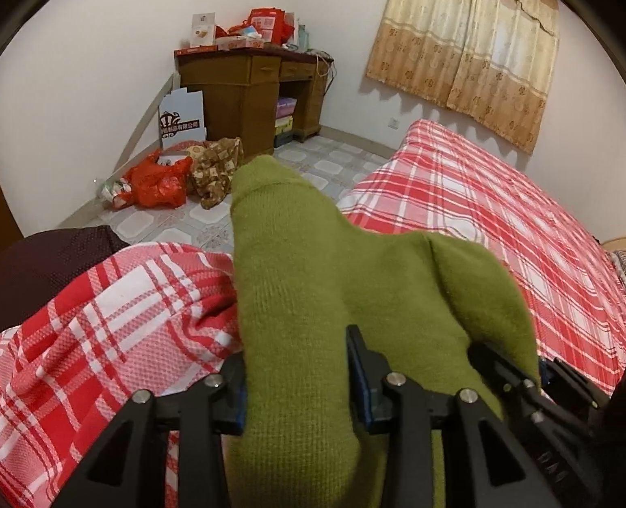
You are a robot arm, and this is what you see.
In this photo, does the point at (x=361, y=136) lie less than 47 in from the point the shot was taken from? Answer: No
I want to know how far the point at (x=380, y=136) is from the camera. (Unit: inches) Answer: Around 80.3 in.
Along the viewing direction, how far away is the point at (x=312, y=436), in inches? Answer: It's about 2.6 in away.
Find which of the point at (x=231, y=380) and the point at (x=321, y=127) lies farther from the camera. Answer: I think the point at (x=321, y=127).
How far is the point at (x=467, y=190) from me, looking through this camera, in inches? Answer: Close to 16.1 in.
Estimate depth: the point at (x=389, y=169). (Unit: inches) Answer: The depth is 16.8 in.
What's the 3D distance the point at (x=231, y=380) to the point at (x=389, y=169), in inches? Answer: roughly 17.3 in
